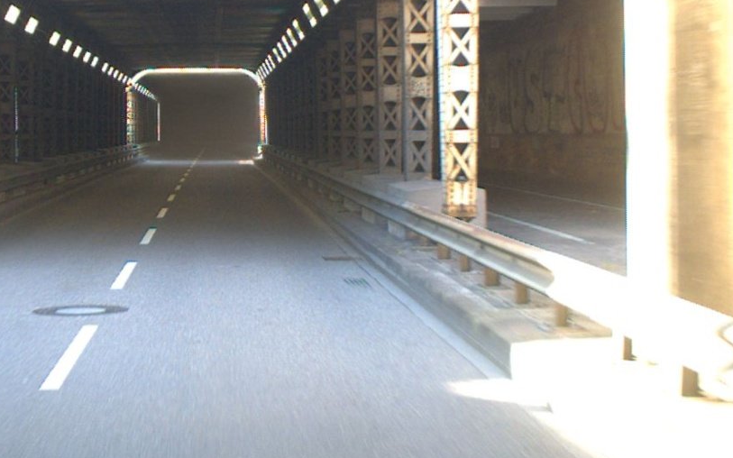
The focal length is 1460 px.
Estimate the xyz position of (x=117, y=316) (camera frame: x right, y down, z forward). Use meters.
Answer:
(-2.19, 0.73, 12.72)

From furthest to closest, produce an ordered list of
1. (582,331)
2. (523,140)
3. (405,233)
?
(523,140)
(405,233)
(582,331)

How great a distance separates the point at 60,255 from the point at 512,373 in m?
10.8

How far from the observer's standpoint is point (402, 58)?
79.4 ft

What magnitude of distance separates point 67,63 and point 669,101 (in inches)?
1518

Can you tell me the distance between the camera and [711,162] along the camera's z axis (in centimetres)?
887

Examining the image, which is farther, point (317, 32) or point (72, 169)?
point (72, 169)

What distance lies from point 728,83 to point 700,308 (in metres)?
1.96

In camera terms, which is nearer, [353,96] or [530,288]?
[530,288]

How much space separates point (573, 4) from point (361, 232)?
56.8 feet

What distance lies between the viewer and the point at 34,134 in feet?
122

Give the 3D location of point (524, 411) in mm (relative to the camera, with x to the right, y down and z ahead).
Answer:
(902, 998, 8592)

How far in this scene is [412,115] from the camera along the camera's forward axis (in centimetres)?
2079

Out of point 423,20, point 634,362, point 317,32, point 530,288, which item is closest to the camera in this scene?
point 634,362

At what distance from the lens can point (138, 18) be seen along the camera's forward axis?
139 ft

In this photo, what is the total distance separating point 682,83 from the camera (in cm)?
882

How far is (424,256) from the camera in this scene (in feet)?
53.4

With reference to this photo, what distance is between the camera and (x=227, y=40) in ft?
176

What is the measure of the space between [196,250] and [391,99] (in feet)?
18.4

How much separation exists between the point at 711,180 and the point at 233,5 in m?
30.7

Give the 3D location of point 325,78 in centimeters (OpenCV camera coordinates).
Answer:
(-105, -372, 3782)

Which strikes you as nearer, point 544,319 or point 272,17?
point 544,319

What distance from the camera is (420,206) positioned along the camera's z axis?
56.6 ft
